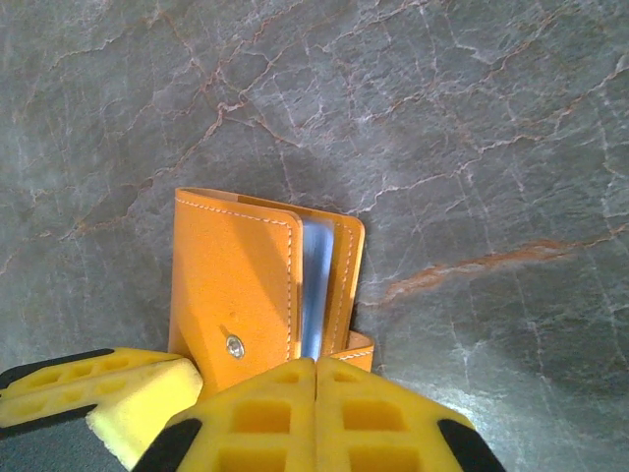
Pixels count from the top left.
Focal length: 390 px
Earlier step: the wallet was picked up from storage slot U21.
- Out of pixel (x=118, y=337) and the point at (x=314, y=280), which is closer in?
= point at (x=314, y=280)
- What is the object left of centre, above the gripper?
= It is an orange leather-like card holder or wallet with white stitching.
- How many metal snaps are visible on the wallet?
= One metal snap is visible.
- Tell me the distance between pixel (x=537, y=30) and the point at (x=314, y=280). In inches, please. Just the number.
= 3.7
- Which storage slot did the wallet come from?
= Slot U21.
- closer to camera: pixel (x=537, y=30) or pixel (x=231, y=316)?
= pixel (x=537, y=30)
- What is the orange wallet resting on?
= A grey, veined stone-like surface.
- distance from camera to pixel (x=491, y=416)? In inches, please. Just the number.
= 4.5
